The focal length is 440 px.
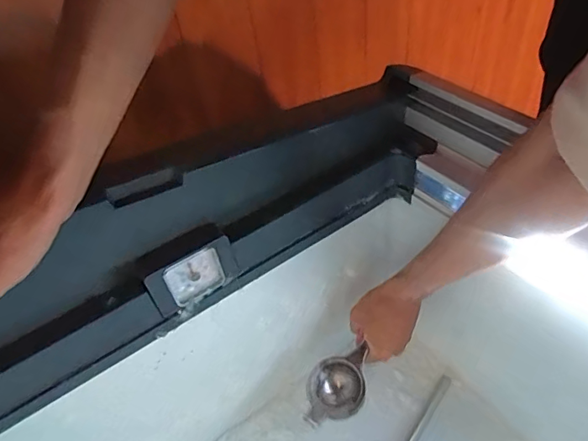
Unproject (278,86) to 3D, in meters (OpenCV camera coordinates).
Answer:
(-0.020, -0.195, 0.673)

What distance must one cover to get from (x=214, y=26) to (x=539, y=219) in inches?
18.01

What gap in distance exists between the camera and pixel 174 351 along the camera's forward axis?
17.39 inches

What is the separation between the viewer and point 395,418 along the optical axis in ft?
1.834

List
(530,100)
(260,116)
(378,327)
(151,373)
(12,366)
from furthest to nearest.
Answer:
1. (530,100)
2. (260,116)
3. (378,327)
4. (151,373)
5. (12,366)

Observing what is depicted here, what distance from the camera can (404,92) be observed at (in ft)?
1.622

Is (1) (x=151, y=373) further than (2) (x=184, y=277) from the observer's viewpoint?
Yes

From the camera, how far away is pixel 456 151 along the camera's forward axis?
1.548 feet

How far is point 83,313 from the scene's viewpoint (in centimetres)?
37.3

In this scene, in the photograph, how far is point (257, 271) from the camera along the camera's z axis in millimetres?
447

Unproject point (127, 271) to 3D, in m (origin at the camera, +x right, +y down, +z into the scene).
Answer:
(-0.141, 0.045, 0.389)

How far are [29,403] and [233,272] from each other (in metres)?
0.196

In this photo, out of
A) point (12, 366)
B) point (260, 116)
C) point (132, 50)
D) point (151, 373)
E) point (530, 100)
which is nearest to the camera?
point (132, 50)

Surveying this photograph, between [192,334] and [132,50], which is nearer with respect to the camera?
[132,50]

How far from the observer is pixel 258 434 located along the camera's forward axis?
1.879 feet

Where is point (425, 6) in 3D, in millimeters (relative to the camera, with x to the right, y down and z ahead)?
(229, -364, 778)

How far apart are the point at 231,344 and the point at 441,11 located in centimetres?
68.4

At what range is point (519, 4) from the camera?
897mm

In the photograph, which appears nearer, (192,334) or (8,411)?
(8,411)

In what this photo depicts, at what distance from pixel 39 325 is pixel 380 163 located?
35.0cm

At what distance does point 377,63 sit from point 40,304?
63.6 centimetres

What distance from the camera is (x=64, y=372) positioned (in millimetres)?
375

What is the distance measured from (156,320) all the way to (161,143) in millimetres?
265
